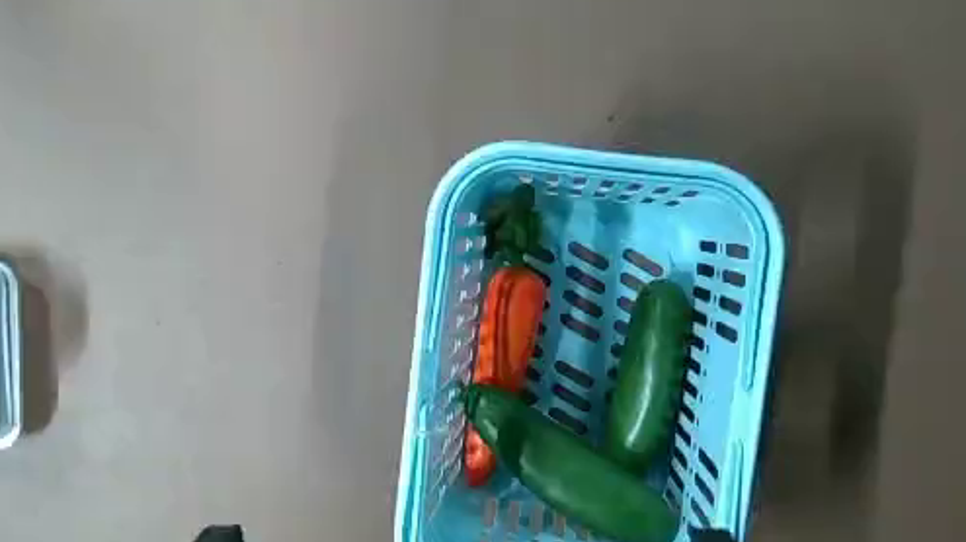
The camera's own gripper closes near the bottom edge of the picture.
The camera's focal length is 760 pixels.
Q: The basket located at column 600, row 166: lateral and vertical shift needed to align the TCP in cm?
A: Right 5.5 cm / up 8.1 cm.
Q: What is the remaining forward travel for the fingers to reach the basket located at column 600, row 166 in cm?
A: 27.1 cm.
